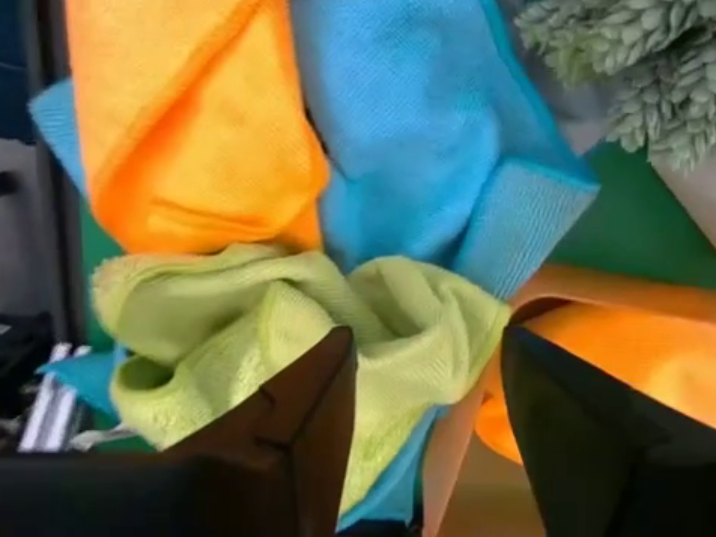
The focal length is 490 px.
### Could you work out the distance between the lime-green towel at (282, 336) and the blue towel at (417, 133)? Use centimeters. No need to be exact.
10 cm or so.

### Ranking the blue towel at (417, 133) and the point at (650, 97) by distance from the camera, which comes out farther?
The farther one is the blue towel at (417, 133).

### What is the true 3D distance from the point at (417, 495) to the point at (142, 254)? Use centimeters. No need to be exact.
Around 22 cm.

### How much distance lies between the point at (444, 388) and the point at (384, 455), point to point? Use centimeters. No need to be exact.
roughly 6 cm

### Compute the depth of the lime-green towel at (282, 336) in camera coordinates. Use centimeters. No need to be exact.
Estimated at 21 cm.

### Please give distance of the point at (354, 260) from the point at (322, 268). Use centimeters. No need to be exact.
Around 2 cm.

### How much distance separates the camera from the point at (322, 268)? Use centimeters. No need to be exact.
Roughly 22 cm from the viewpoint.

